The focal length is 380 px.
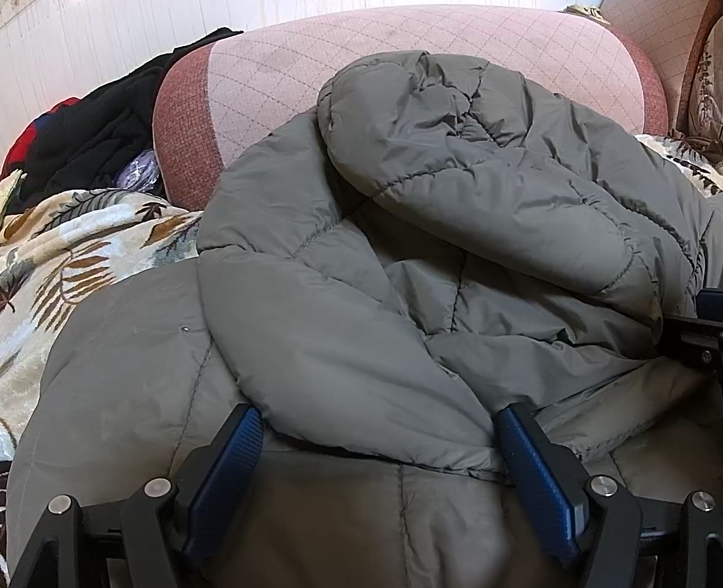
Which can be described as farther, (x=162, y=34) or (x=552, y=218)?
(x=162, y=34)

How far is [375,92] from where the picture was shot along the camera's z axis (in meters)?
0.141

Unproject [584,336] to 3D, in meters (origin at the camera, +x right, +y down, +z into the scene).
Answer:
(0.074, 0.014, 0.109)

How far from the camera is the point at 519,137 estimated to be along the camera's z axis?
0.163 metres

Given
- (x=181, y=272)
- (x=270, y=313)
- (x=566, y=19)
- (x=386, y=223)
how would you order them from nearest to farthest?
(x=270, y=313) → (x=386, y=223) → (x=181, y=272) → (x=566, y=19)

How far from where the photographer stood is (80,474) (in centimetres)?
8.4

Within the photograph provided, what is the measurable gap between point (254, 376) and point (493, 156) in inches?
4.41

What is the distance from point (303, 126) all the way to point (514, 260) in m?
0.108

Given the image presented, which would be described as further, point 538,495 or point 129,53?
point 129,53

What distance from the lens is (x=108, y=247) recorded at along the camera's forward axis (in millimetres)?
350

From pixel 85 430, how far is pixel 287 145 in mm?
137

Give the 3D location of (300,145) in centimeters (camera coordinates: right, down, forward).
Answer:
(-2.6, -6.3, 15.0)

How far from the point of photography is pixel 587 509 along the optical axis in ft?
0.191

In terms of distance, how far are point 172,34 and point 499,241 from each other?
73.9 cm

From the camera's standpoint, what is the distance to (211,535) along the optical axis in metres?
0.065

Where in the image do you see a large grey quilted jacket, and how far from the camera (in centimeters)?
[444, 216], 11.7 centimeters

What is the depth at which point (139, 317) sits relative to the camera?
0.458ft

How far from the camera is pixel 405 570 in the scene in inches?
2.94

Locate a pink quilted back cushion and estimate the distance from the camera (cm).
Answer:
(379, 29), 38.9 cm
